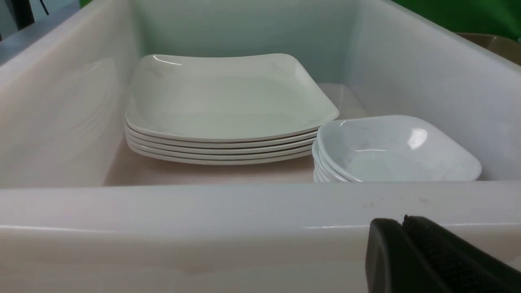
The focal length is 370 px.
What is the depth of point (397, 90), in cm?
43.4
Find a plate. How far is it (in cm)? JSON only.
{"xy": [234, 99], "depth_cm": 46.3}
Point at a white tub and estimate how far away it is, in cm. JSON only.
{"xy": [201, 237], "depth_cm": 10.6}
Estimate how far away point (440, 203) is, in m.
0.13
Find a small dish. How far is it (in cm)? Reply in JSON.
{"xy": [386, 147], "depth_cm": 34.3}
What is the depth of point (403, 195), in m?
0.14
